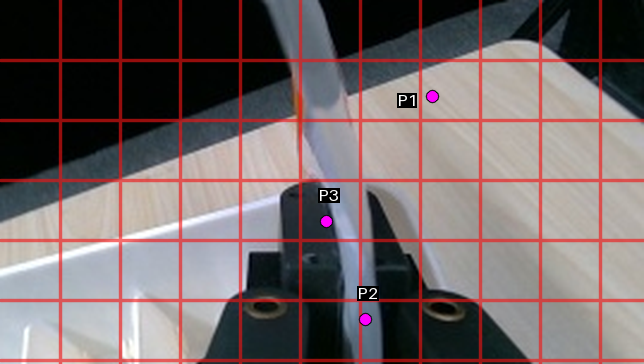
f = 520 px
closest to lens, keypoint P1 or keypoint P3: Keypoint P3.
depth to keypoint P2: 7.6 centimeters.
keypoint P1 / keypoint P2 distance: 32.0 centimeters.
